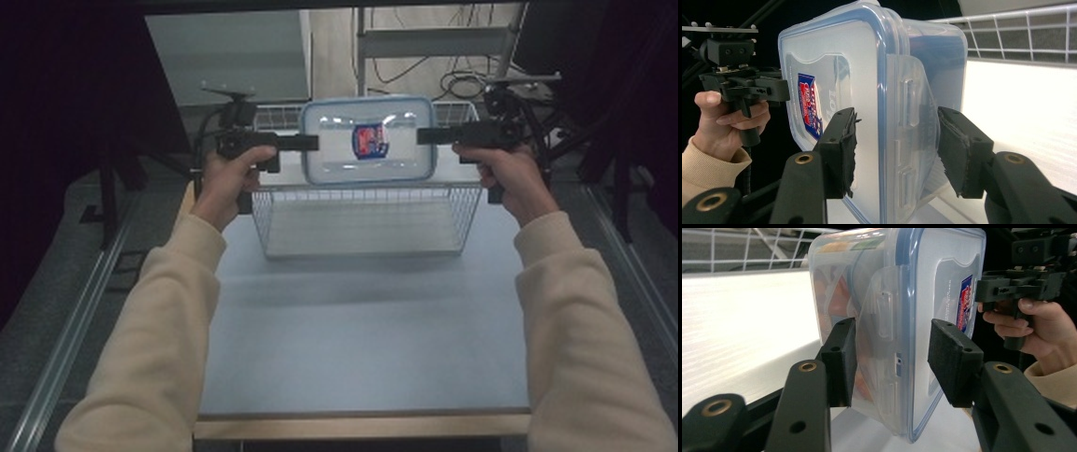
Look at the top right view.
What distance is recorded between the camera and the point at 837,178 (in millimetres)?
71

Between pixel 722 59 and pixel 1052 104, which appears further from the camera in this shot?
pixel 1052 104

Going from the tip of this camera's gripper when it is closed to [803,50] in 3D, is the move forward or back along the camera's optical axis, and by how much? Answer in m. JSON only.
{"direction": "forward", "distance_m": 0.080}

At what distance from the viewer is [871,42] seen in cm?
8.7

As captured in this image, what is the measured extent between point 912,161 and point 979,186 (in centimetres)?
3.1

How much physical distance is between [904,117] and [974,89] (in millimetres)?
412

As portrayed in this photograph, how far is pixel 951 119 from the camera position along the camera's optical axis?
87mm

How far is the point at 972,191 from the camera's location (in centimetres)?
7.5

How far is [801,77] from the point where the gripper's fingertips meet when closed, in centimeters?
13.9

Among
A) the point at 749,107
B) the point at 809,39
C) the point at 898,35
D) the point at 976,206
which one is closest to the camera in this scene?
the point at 898,35

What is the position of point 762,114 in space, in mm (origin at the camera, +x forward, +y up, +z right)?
(276, -4, -160)

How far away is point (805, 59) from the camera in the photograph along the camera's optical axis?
0.638ft

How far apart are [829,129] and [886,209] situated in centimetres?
4.8

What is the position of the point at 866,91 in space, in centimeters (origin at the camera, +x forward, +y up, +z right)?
(9.9, 1.0, -0.6)

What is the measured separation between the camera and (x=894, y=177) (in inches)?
3.68

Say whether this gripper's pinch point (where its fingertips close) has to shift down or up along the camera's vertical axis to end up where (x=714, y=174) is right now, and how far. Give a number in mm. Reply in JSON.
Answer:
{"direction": "down", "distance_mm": 85}

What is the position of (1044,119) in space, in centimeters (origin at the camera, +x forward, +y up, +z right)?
(33.5, -1.4, 27.6)

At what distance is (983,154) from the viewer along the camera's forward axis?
71mm

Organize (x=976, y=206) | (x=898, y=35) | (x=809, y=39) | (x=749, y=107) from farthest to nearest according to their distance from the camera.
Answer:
(x=976, y=206)
(x=749, y=107)
(x=809, y=39)
(x=898, y=35)

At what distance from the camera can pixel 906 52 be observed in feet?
0.27

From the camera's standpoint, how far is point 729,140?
0.28m

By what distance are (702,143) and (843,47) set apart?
293 mm

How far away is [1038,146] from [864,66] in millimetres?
342

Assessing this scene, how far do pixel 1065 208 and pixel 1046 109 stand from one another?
0.38m

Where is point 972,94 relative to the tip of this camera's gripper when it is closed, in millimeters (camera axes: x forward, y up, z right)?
(331, 46, 197)

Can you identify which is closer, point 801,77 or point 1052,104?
point 801,77
